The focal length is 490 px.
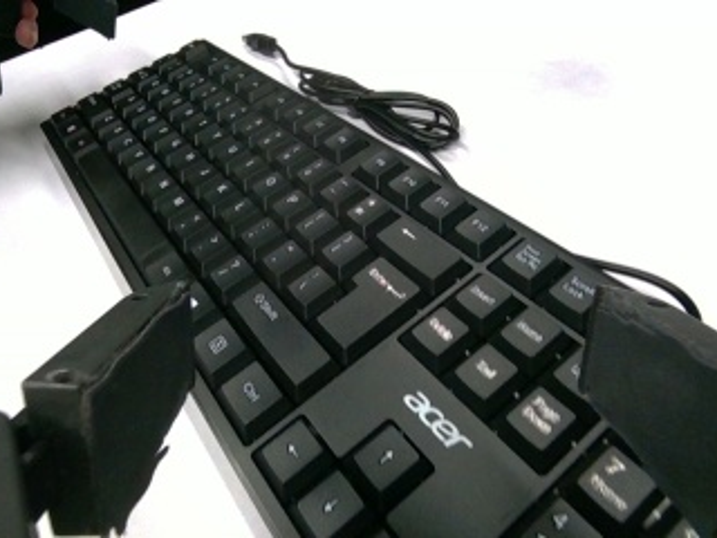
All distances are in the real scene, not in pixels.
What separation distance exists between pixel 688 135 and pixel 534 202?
0.079 metres

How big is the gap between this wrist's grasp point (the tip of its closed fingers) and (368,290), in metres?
0.056

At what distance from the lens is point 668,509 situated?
0.379 feet

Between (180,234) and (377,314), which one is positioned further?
(180,234)

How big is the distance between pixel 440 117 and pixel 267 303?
0.486 feet

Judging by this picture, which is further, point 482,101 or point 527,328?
point 482,101

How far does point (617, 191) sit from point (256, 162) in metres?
0.159

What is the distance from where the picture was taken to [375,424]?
0.464ft

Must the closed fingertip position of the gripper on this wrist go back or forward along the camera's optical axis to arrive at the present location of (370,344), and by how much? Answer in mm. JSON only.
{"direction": "forward", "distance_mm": 46}

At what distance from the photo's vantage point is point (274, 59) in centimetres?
34.9

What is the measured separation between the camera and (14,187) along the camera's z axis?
291 millimetres

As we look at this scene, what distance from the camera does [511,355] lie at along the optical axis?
146mm

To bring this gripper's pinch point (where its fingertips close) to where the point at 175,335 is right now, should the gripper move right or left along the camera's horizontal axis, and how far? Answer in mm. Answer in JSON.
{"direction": "left", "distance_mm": 35}

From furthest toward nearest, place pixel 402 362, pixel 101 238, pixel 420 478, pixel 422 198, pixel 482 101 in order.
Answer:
pixel 482 101
pixel 101 238
pixel 422 198
pixel 402 362
pixel 420 478

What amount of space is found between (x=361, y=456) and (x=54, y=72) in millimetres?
433

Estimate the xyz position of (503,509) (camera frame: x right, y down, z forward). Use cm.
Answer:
(3.6, 6.0, 12.1)

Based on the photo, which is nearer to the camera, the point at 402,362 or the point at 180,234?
the point at 402,362

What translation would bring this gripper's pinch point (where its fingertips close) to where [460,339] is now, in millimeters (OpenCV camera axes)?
(27, 13, 38)

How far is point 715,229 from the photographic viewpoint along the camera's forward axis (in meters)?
0.186

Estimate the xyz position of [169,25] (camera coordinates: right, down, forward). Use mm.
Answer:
(-170, -219, 429)

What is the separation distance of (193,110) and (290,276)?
5.83 inches

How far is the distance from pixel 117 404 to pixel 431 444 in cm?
9.4

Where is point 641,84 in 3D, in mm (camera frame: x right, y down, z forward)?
(144, -94, 253)

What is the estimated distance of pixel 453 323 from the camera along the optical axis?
15.4cm

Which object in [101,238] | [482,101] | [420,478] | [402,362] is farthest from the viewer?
[482,101]

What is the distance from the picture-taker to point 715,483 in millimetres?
66

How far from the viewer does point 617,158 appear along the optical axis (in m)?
0.220
